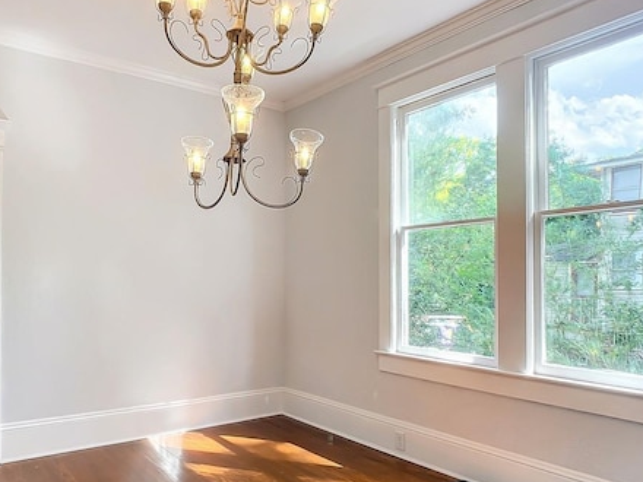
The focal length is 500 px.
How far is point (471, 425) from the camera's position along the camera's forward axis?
3.23m

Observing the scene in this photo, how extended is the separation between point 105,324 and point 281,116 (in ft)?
8.43

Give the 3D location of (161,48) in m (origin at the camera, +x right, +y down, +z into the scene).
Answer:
(-1.19, -1.41, 3.75)

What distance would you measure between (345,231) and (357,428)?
1607 millimetres

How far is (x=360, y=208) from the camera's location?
4.12 m

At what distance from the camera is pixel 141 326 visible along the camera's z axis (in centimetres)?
397

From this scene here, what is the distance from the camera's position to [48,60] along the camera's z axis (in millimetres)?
3667

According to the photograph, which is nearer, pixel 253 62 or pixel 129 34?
pixel 253 62

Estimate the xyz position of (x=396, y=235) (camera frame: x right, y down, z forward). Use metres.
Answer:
(0.55, -0.03, 3.83)

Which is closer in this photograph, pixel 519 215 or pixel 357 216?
pixel 519 215

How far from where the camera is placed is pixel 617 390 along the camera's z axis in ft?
8.53

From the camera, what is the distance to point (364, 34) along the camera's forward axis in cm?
362

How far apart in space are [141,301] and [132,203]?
0.79 m

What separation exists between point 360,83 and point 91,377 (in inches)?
124

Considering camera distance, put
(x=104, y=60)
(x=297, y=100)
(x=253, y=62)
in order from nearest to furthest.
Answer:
1. (x=253, y=62)
2. (x=104, y=60)
3. (x=297, y=100)

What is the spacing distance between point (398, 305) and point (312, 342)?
1.07 m

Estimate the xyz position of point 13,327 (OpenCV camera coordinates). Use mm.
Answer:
(-2186, 617, 3400)

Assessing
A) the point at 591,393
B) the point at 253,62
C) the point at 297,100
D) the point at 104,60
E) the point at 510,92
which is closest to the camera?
the point at 253,62

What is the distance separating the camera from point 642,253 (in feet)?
8.76

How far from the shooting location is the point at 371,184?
4035 mm

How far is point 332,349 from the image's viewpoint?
170 inches

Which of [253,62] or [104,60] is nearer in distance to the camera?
[253,62]

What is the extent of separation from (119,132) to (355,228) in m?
2.04
